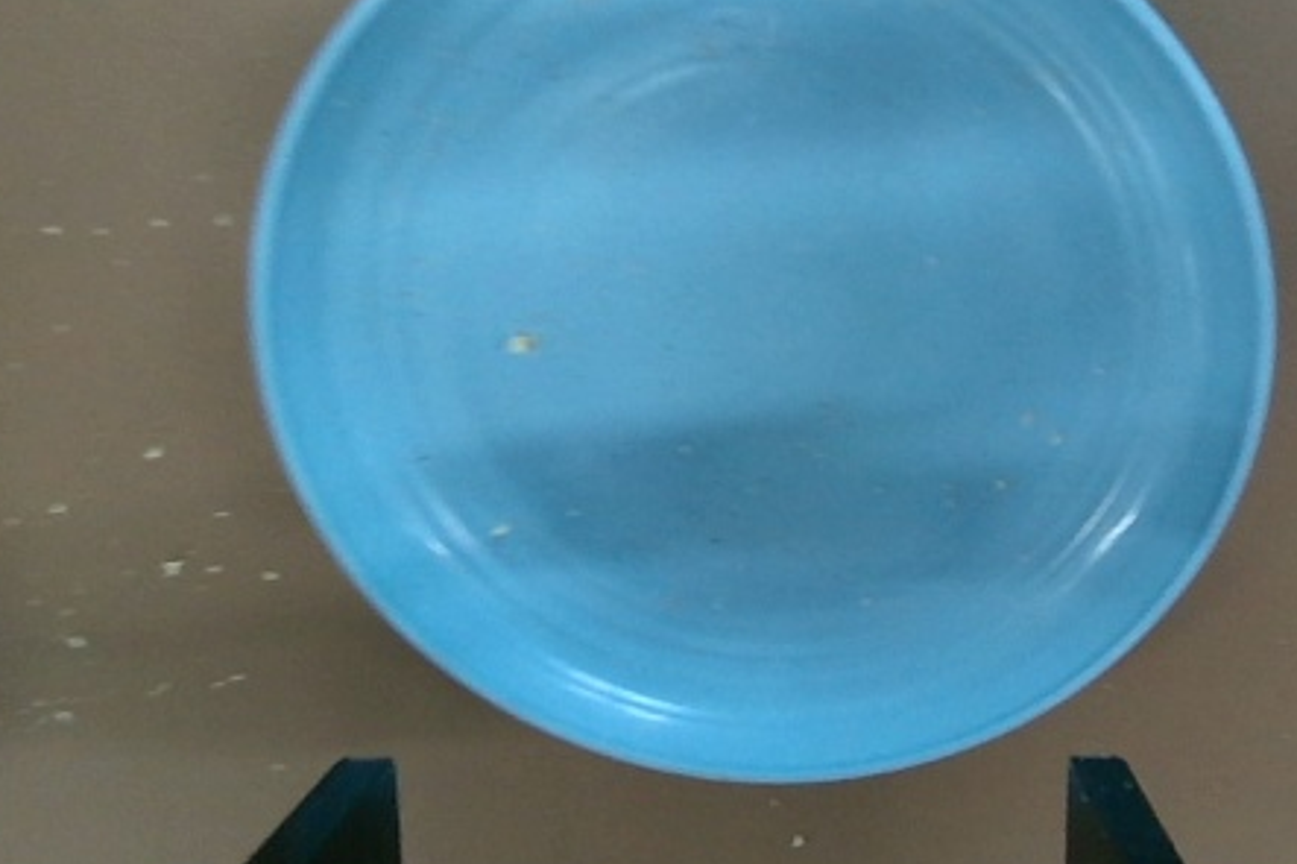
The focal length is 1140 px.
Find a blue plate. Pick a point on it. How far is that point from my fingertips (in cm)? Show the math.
Where the fingertips would meet: pixel (738, 781), depth: about 16.4 cm
Blue plate: pixel (765, 297), depth: about 23.8 cm
Ahead = object depth - fingertip depth = 23.8 - 16.4 = 7.4 cm
Right of the fingertips: about 0.1 cm
Down from the fingertips: about -7.4 cm
Distance = sqrt(ahead^2 + right^2 + down^2) = sqrt(7.4^2 + 0.1^2 + (-7.4)^2) = 10.5 cm
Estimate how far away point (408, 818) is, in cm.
29.8
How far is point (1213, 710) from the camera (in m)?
0.283
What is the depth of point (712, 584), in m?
0.263
